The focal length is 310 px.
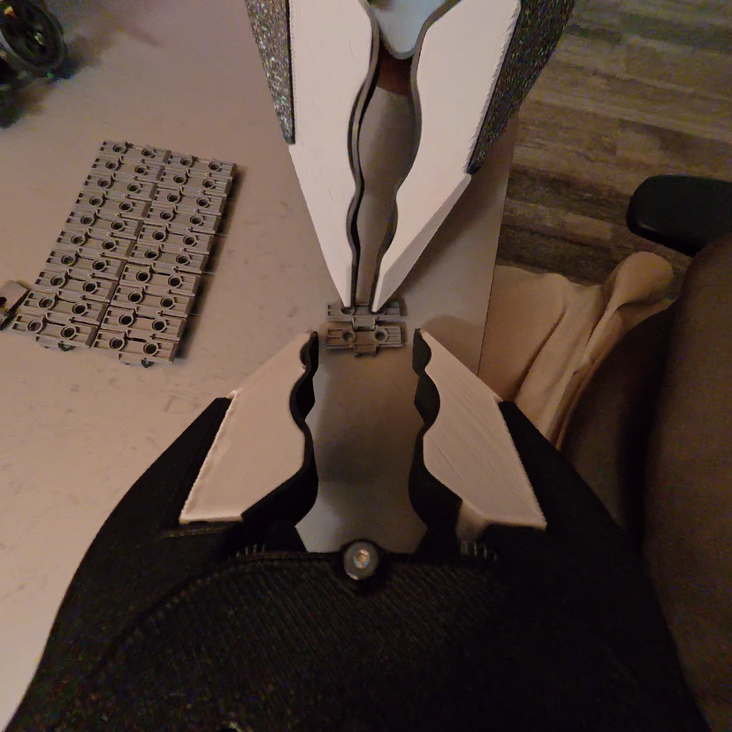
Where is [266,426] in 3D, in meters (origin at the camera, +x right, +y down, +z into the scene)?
(-0.027, 0.016, 0.083)

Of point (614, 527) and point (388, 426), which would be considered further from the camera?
point (388, 426)

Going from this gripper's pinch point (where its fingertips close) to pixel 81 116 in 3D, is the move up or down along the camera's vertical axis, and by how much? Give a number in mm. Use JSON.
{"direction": "up", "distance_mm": 137}

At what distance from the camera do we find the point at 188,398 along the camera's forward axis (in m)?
0.148

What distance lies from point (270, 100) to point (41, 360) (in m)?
0.199

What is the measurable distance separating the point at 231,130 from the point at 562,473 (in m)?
0.243

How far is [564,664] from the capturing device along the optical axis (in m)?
0.041

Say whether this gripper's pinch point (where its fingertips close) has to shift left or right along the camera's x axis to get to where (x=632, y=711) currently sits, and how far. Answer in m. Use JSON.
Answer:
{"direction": "right", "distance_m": 0.033}

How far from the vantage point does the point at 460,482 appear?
6.9cm

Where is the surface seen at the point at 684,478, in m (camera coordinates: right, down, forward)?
(0.142, 0.050, 0.137)

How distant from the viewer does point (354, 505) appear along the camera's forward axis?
0.457 feet

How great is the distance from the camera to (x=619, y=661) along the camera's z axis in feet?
0.137

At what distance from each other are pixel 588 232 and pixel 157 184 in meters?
1.316

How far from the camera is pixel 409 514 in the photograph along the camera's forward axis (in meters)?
0.139

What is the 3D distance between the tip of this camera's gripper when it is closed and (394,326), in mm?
17

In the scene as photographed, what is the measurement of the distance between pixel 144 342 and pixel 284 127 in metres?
0.113

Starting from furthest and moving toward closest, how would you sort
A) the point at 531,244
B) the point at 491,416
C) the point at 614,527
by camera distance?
the point at 531,244, the point at 491,416, the point at 614,527

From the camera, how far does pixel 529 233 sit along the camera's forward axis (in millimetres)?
1056

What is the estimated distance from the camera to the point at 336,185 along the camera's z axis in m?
0.111

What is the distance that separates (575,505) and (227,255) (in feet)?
0.597

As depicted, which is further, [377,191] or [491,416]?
[377,191]

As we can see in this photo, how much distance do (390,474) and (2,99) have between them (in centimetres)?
30.2

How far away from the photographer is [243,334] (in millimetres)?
157

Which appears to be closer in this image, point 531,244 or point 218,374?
point 218,374

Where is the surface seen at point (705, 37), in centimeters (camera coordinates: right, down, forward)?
(150.4, -145.7, 136.2)

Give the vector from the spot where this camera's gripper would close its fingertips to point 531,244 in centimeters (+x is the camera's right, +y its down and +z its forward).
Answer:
(56.1, -39.8, 89.1)

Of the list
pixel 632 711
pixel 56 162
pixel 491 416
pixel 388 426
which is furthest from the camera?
pixel 56 162
